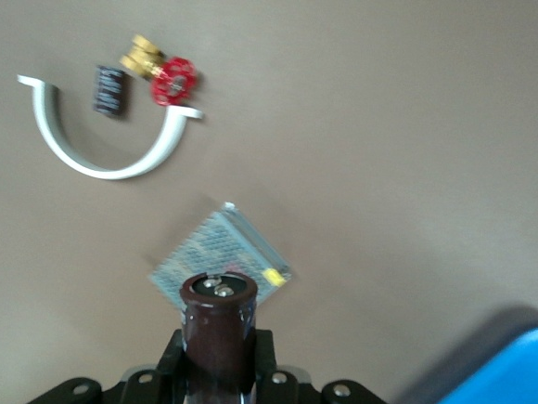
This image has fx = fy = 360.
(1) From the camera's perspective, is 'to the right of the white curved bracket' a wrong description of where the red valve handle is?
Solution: no
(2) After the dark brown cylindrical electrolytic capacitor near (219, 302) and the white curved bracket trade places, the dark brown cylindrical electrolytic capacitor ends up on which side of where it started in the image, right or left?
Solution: left
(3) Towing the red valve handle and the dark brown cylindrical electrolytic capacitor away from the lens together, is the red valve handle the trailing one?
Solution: no
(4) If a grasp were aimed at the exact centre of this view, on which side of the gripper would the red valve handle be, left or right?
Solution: left
